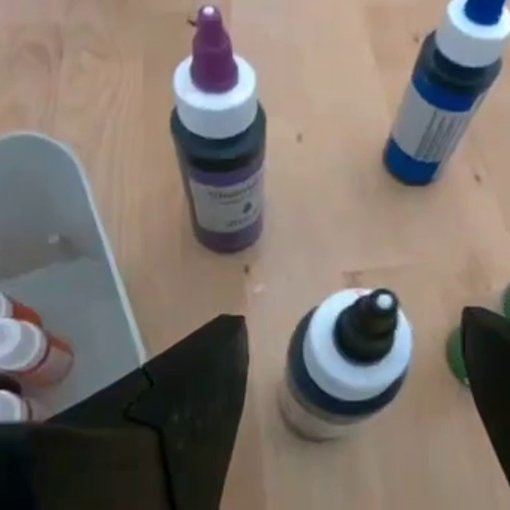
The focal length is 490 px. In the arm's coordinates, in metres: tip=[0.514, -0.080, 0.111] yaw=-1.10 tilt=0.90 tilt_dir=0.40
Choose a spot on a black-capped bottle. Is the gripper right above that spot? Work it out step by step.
Black-capped bottle: pixel (347, 363)
Where the gripper would land: (355, 329)
Error right in the image ~ 0.000 m
Error up in the image ~ -0.004 m
Image right, in the arm's axes = (cos(yaw), sin(yaw)) = (cos(-1.10), sin(-1.10)) = (0.454, -0.891)
Image up, in the arm's axes = (-sin(yaw), cos(yaw)) = (0.891, 0.454)
Move = error right * image right + error up * image up = 0.000 * (0.454, -0.891) + (-0.004) * (0.891, 0.454) = (-0.004, -0.002) m
Target = tip + move = (0.514, -0.080) + (-0.004, -0.002) = (0.510, -0.082) m
Length of the move = sqrt((-0.004)**2 + (-0.002)**2) = 0.004 m
Lined up (within 0.02 m)? 0.004 < 0.02, so yes
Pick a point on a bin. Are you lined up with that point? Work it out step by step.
Bin: pixel (38, 210)
Where the gripper would land: (355, 329)
Error right in the image ~ -0.112 m
Error up in the image ~ 0.065 m
Image right, in the arm's axes = (cos(yaw), sin(yaw)) = (cos(-1.10), sin(-1.10)) = (0.454, -0.891)
Image up, in the arm's axes = (-sin(yaw), cos(yaw)) = (0.891, 0.454)
Move = error right * image right + error up * image up = -0.112 * (0.454, -0.891) + 0.065 * (0.891, 0.454) = (0.007, 0.129) m
Target = tip + move = (0.514, -0.080) + (0.007, 0.129) = (0.521, 0.049) m
Length of the move = sqrt(0.007**2 + 0.129**2) = 0.129 m
Lined up (within 0.02 m)? 0.129 >= 0.02, so no
